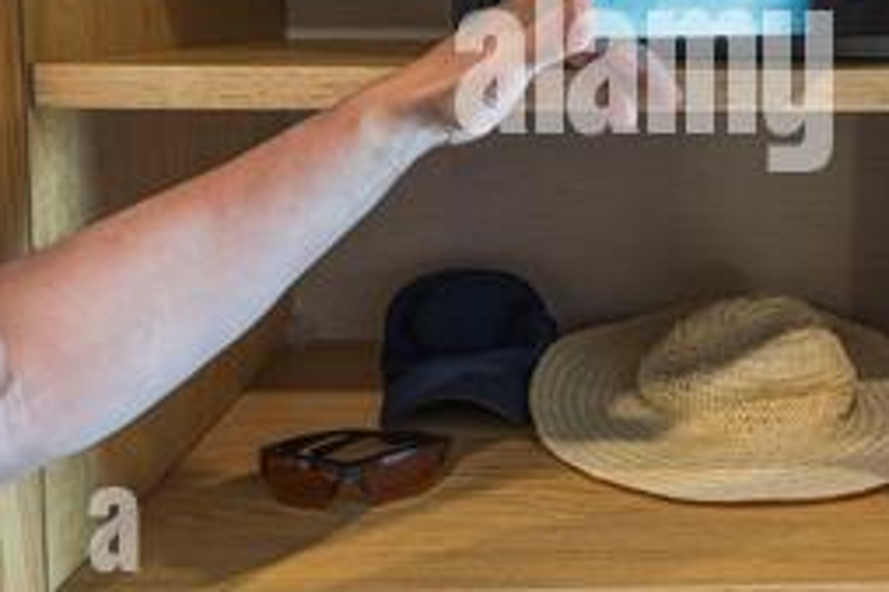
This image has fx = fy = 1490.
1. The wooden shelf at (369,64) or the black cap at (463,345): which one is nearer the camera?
The wooden shelf
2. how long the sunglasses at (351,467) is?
~137 mm
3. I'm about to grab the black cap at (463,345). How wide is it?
~164 mm
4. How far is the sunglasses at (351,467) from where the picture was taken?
~1113 mm
